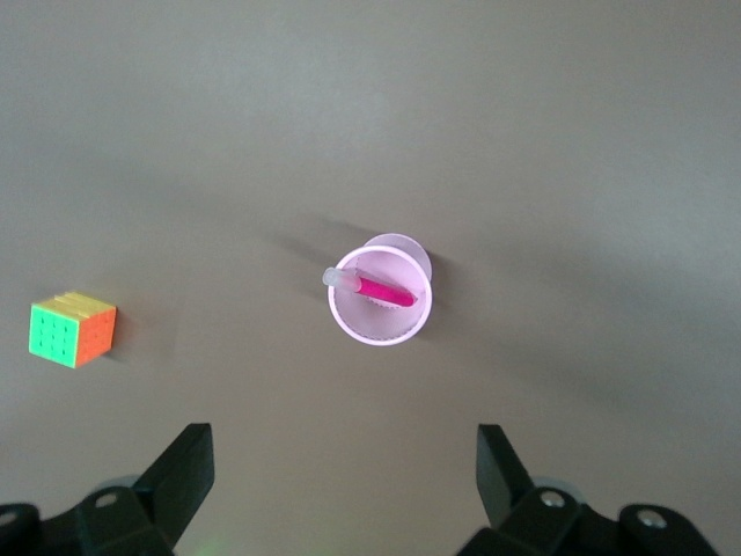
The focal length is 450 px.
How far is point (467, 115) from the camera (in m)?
0.43
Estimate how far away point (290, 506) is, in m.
0.57
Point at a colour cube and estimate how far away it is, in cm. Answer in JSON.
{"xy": [71, 329], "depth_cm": 49.0}
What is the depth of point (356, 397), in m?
0.52
